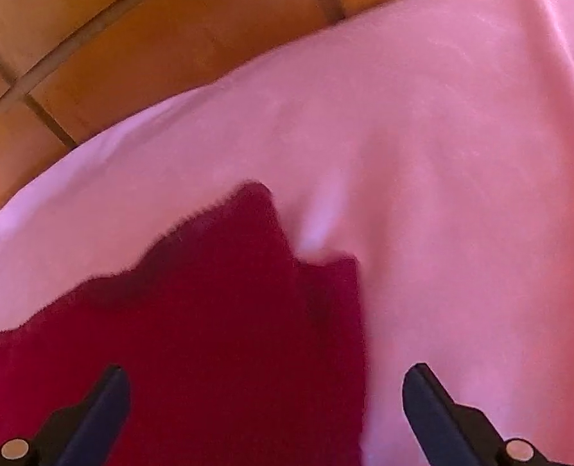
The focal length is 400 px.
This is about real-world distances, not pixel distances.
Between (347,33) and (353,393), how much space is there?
0.328m

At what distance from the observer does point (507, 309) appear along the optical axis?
5.45 inches

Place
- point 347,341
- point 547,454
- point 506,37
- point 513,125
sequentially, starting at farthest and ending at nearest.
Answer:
point 506,37 > point 513,125 > point 347,341 > point 547,454

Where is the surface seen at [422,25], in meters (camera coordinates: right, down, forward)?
(0.119, -0.183, 0.299)

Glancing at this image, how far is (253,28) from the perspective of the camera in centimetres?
40.3

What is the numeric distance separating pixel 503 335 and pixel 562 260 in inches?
1.74

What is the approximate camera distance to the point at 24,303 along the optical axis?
0.296 m

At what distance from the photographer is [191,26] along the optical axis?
1.279ft

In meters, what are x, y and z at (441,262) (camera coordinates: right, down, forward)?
(0.069, 0.012, 0.166)

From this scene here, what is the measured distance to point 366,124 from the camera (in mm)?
250

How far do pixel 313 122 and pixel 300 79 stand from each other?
70 mm

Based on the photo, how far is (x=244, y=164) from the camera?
27.3 cm

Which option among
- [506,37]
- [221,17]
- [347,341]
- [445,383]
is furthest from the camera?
[221,17]

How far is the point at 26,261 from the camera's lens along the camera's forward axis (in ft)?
1.148

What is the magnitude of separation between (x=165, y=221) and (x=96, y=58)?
10.60 inches

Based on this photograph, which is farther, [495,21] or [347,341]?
[495,21]

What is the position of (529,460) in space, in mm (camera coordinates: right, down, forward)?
(52, 46, 61)

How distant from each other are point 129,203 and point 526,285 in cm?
29.0

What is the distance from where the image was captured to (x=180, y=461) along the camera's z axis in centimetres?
14.3

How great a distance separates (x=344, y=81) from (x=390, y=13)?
0.118 meters

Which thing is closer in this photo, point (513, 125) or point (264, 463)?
point (264, 463)

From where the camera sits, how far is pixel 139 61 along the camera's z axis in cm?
40.6

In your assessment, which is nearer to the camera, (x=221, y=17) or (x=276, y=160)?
(x=276, y=160)
